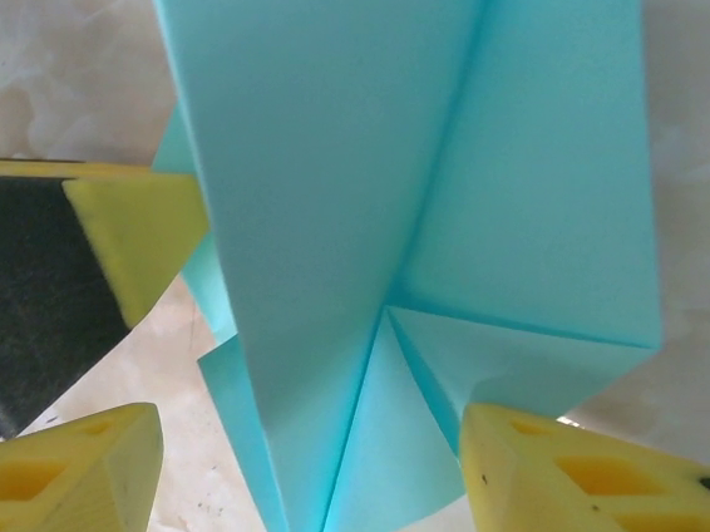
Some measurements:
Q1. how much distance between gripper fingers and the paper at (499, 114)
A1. 6.9 centimeters.

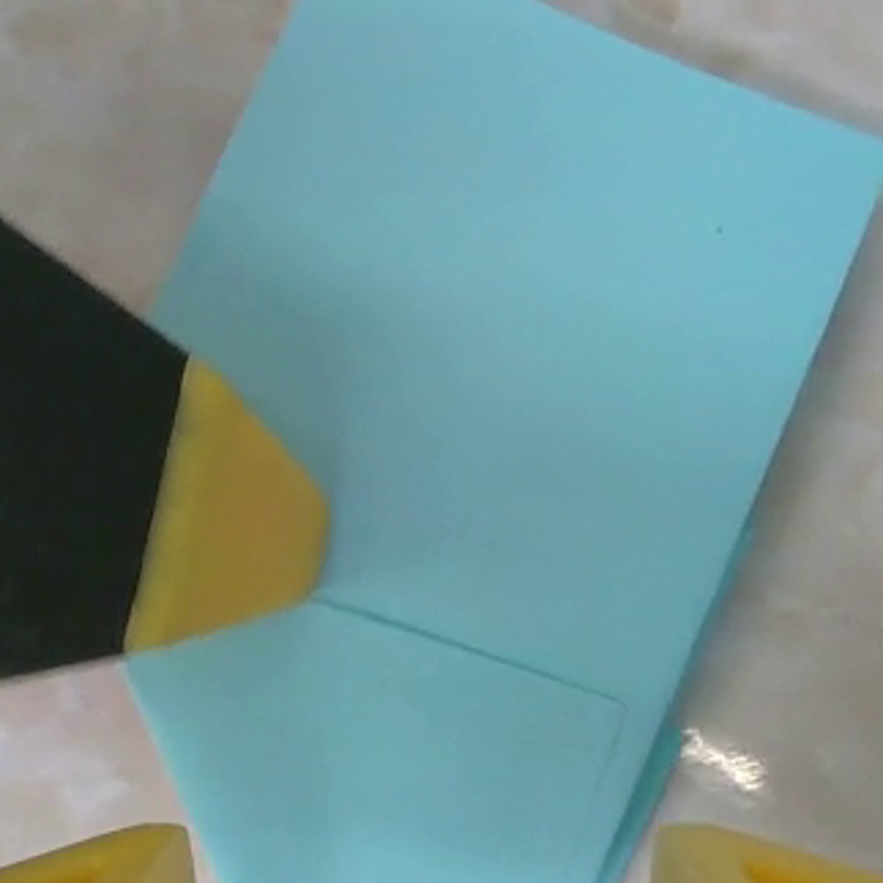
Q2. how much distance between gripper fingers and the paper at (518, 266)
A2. 12.5 centimeters.

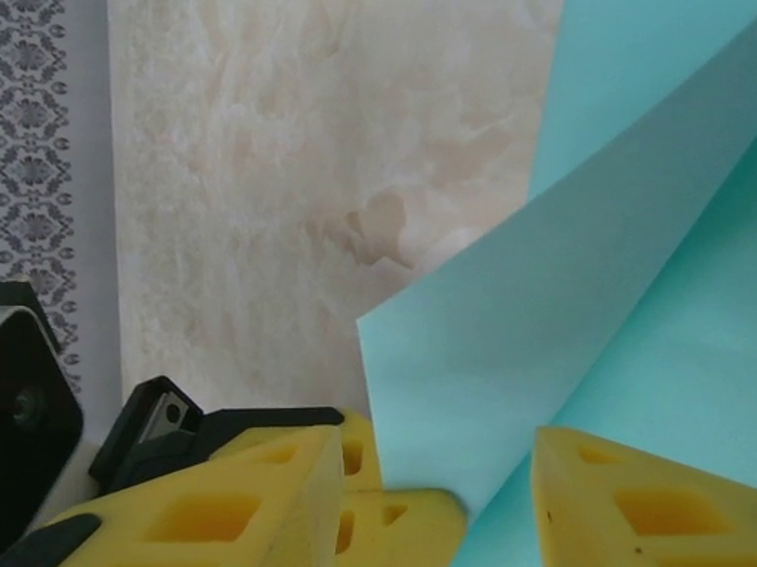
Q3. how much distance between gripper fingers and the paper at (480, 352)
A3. 3.1 centimeters.

